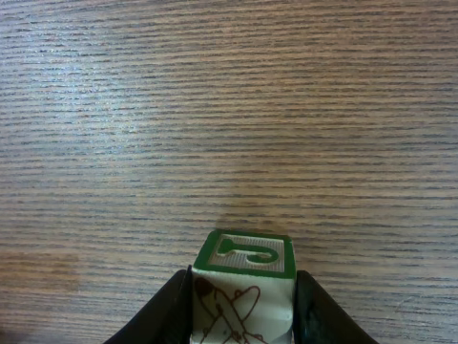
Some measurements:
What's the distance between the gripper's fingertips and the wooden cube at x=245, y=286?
Close to 1.0 cm.

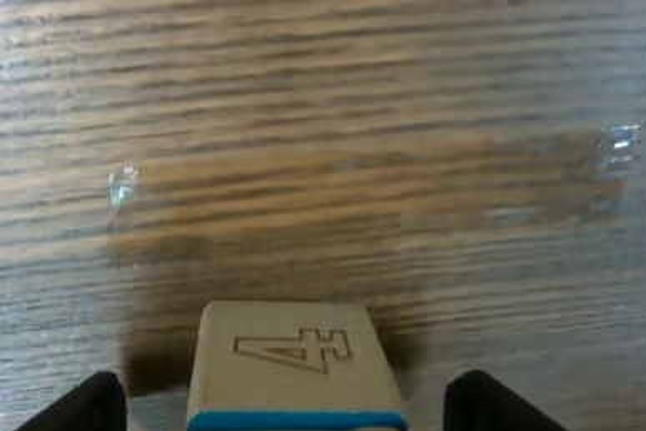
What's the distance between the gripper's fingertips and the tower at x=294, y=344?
Close to 1.4 cm.

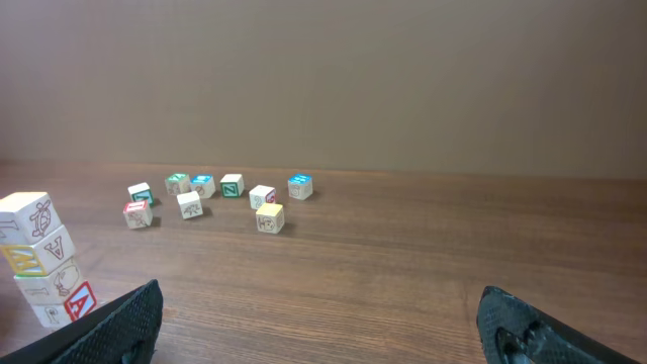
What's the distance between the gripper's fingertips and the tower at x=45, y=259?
Close to 27.4 cm.

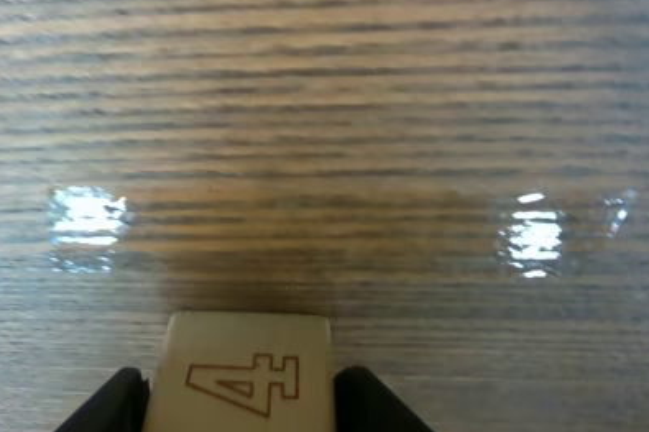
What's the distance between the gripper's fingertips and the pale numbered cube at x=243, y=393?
Close to 1.2 cm.

